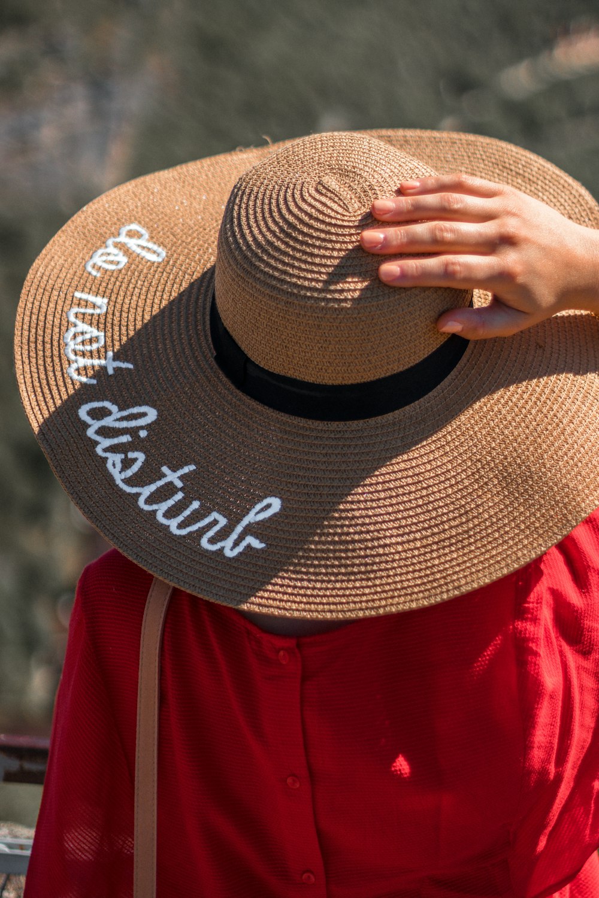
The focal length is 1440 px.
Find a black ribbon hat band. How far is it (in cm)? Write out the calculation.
Position in the image: (332, 393)
Endpoints: (221, 370), (438, 384)
Size in pixels = √((438 − 221)² + (384 − 370)²) = 217 px
Real size ≈ 15.6 cm
Distance = focal length × real size / size in pixels = 1440 × 15.6 / 217 = 103.5 cm
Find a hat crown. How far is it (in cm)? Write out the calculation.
Position in the image: (321, 265)
Endpoints: (293, 143), (348, 382)
Size in pixels = √((348 − 293)² + (382 − 143)²) = 245 px
Real size ≈ 17.2 cm
Distance = focal length × real size / size in pixels = 1440 × 17.2 / 245 = 101.1 cm
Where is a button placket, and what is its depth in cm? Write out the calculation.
Position in the image: (296, 777)
Endpoints: (280, 644), (314, 897)
Size in pixels = √((314 − 280)² + (897 − 644)²) = 255 px
Real size ≈ 19.3 cm
Distance = focal length × real size / size in pixels = 1440 × 19.3 / 255 = 109.0 cm
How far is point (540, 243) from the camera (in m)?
1.01
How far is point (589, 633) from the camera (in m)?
1.10
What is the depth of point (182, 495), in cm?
104.7
